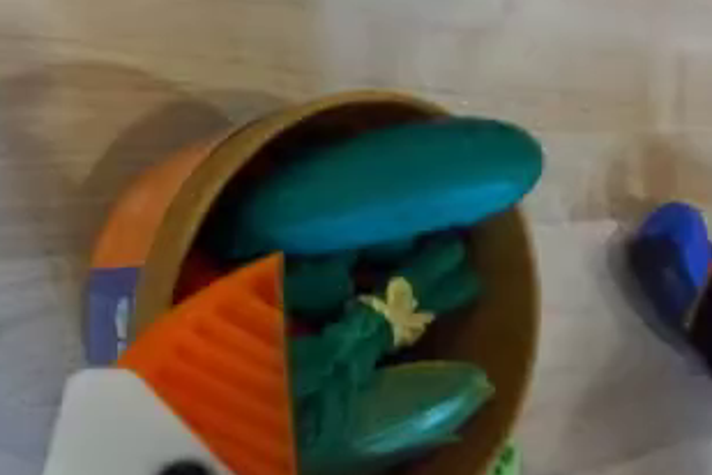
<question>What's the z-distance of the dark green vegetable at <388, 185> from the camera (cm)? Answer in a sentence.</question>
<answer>The distance from the camera to the dark green vegetable at <388, 185> is 24.2cm.</answer>
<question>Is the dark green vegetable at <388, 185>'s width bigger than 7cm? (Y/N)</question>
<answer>N</answer>
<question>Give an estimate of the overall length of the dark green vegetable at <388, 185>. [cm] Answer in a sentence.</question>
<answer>The estimated length of the dark green vegetable at <388, 185> is 9.3cm.</answer>
